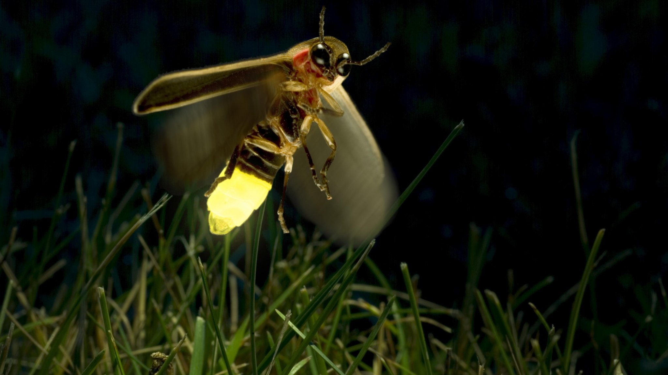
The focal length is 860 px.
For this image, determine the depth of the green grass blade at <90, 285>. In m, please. 0.060
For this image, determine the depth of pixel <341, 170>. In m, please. 0.067
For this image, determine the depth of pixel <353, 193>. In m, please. 0.067
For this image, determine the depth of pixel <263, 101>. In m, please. 0.062
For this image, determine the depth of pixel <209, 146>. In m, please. 0.064
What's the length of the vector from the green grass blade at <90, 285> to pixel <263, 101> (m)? 0.018
